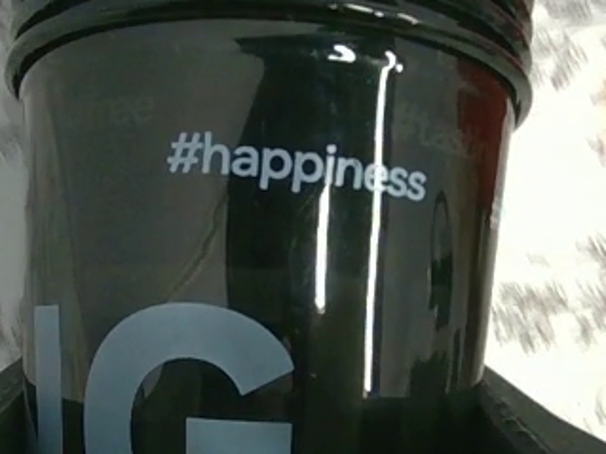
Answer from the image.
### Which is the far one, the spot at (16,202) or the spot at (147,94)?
The spot at (16,202)

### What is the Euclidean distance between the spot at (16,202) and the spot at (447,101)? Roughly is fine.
101 mm

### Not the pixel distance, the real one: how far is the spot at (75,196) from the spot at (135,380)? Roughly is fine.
24 mm

